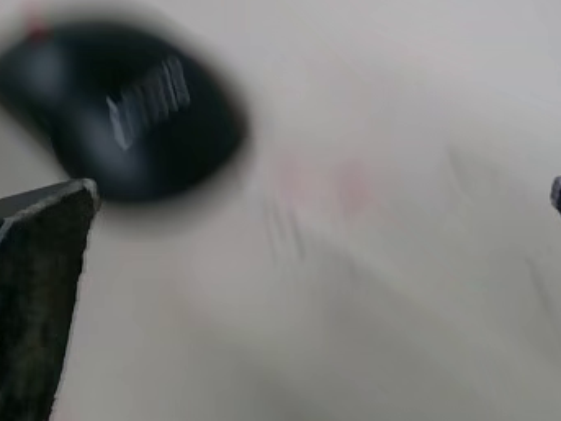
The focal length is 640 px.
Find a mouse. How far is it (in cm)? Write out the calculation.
Pixel: (134, 115)
Edge pixels: (59, 164), (174, 44)
Size in pixels = sqrt((174 - 59)^2 + (164 - 44)^2) = 166 px
Physical size: about 5.3 cm
Depth = focal length * physical size / size in pixels = 640 * 5.3 / 166 = 20.4 cm
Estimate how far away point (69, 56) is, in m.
0.21
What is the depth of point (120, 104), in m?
0.19
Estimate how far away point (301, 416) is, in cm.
14.0
